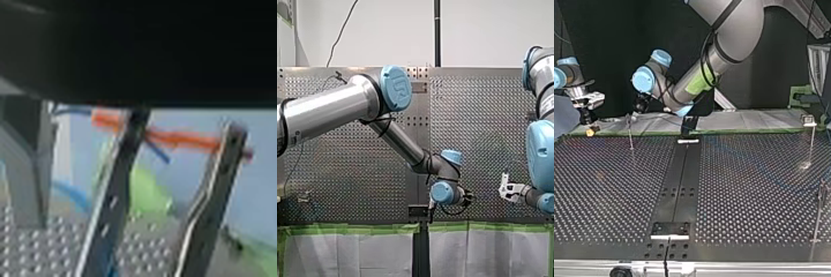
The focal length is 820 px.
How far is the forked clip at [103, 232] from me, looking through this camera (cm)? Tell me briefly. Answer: The range from the camera to the forked clip at [103, 232] is 19.3 centimeters.
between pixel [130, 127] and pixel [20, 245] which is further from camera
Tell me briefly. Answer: Comparing pixel [20, 245] and pixel [130, 127], the more distant object is pixel [20, 245].
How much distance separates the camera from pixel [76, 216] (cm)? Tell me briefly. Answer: Pixel [76, 216] sits 63.0 centimeters from the camera.
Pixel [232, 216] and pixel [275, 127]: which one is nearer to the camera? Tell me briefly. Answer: Between pixel [232, 216] and pixel [275, 127], the lens is nearest to pixel [232, 216].
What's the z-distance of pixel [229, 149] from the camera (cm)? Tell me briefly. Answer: The z-distance from the camera to pixel [229, 149] is 19.4 centimeters.
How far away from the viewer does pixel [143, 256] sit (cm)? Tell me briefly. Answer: The range from the camera to pixel [143, 256] is 58.5 centimeters.
